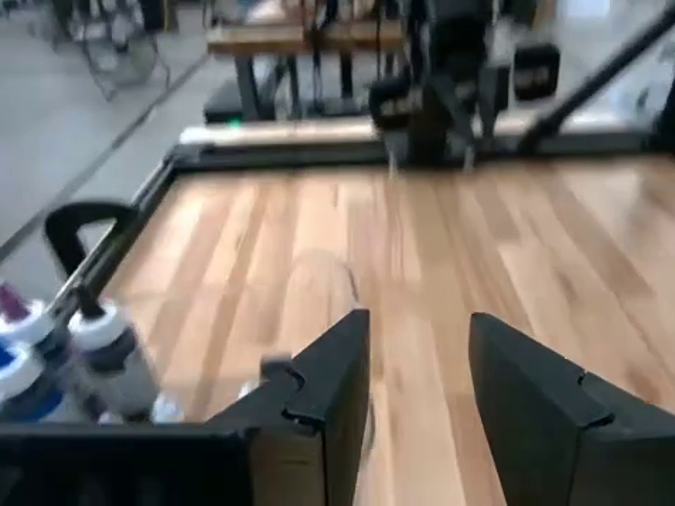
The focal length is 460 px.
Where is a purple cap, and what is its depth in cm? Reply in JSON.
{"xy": [10, 301], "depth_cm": 26.6}
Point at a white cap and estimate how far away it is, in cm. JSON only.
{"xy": [95, 331], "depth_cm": 27.6}
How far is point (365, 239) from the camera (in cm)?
52.8
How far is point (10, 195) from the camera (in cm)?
219.8
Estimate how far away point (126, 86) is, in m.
3.483
